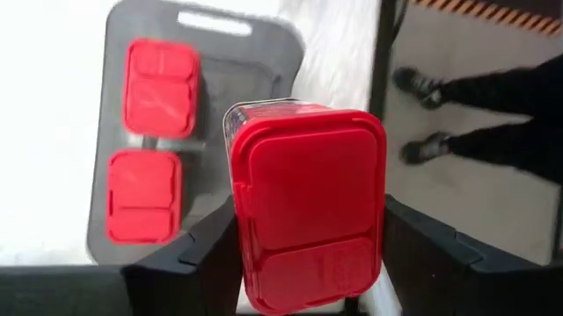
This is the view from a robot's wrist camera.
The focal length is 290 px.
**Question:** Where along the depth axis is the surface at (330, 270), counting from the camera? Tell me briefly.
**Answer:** From where the picture was taken, the surface at (330, 270) is about 92 mm away.

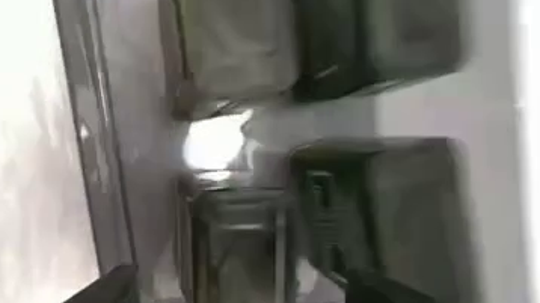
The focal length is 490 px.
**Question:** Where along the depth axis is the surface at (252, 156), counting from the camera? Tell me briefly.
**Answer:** From where the picture was taken, the surface at (252, 156) is about 215 mm away.

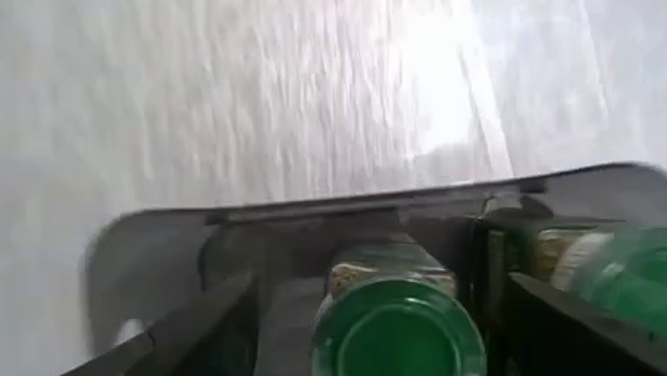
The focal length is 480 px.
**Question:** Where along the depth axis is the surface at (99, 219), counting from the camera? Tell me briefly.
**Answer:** From where the picture was taken, the surface at (99, 219) is about 235 mm away.

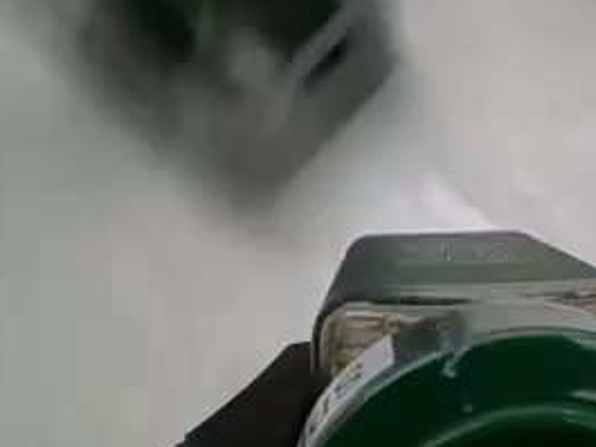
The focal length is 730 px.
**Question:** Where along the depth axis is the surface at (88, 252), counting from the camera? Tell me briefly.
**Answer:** From where the picture was taken, the surface at (88, 252) is about 430 mm away.

